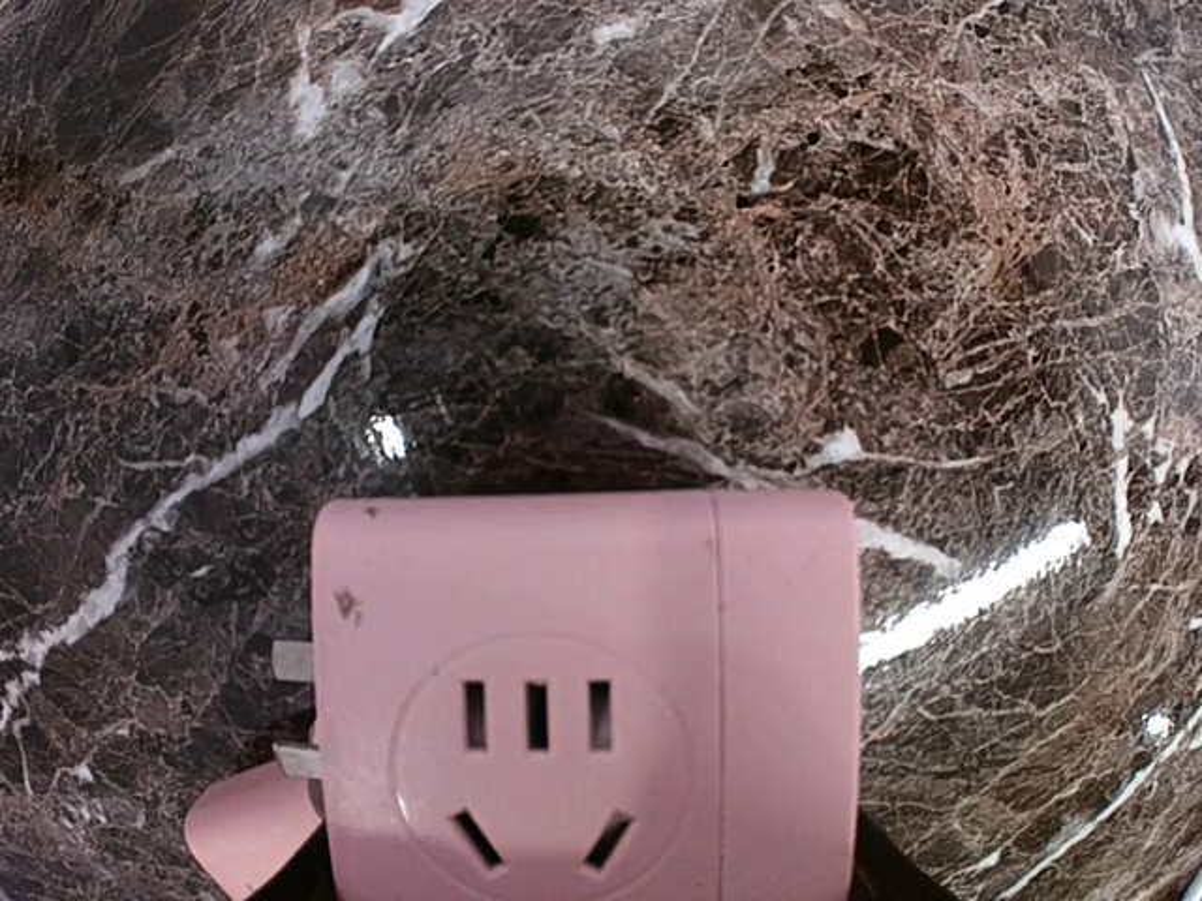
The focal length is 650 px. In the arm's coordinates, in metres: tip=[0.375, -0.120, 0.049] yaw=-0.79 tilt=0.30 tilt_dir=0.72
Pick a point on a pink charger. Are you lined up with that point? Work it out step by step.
Pink charger: pixel (590, 695)
Where the gripper would land: (596, 695)
Gap right in the image: about -0.001 m
Gap up in the image: about 0.030 m
Image right, in the arm's axes = (cos(yaw), sin(yaw)) = (cos(-0.79), sin(-0.79)) = (0.704, -0.710)
Image up, in the arm's axes = (-sin(yaw), cos(yaw)) = (0.710, 0.704)
Move = gap right * image right + gap up * image up = -0.001 * (0.704, -0.710) + 0.030 * (0.710, 0.704) = (0.021, 0.022) m
New position = tip + move = (0.375, -0.120) + (0.021, 0.022) = (0.396, -0.098) m
Length of the move = sqrt(0.021^2 + 0.022^2) = 0.030 m
Lined up (within 0.02 m)? 0.030 >= 0.02, so no
